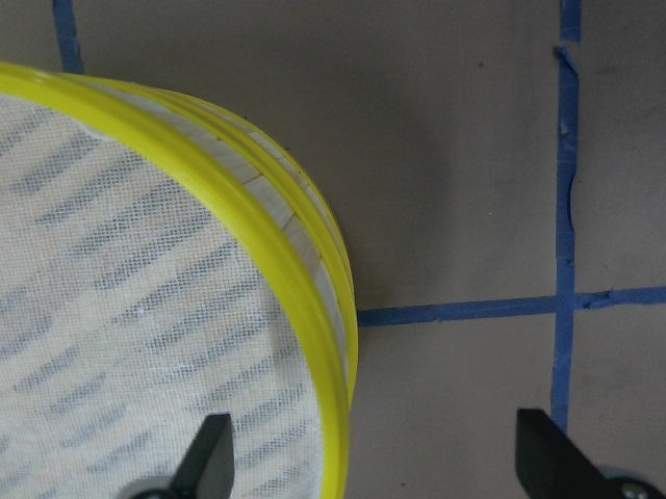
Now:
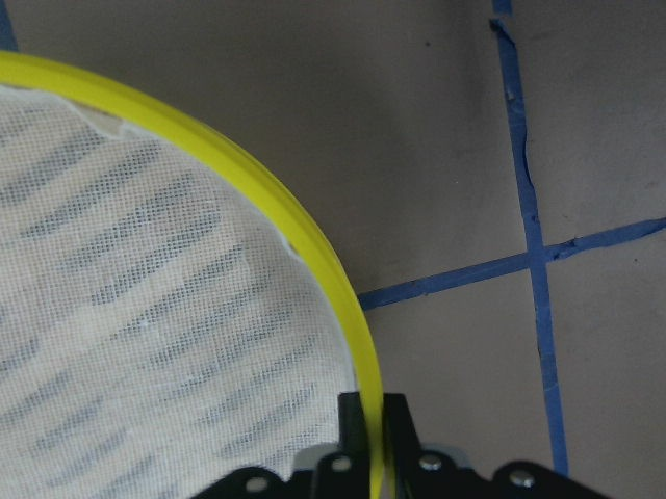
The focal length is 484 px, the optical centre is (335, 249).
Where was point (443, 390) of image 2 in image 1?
[443, 419]
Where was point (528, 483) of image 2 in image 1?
on the gripper
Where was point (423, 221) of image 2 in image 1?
[447, 248]
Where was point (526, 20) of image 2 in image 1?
[594, 51]
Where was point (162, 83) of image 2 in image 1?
[207, 76]
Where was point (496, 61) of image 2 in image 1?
[554, 92]
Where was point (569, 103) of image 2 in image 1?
[629, 146]
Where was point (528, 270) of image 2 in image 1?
[553, 315]
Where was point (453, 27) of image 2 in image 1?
[511, 51]
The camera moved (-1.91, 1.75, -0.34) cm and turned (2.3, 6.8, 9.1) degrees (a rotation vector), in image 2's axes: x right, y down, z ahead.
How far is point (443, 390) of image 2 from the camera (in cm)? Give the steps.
In image 1: (443, 419)
Lens distortion: small
With the camera's turn undone = (443, 419) rotated by (-2.3, -6.8, -9.1) degrees = (412, 422)
Shift in y = 422 - 390 = 32 px
Pixels from centre = 422 - 249 = 173 px
Depth = (focal length * move down - pixels from centre * move ahead) / shift = (484 * 1.75 - 173 * (-0.34)) / 32 = (847 - (-58.82)) / 32 = 905.82 / 32 = 28.3 cm
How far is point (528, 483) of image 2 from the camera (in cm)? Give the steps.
In image 1: it moves with the camera, so can't triangulate
Estimated depth: about 10.2 cm
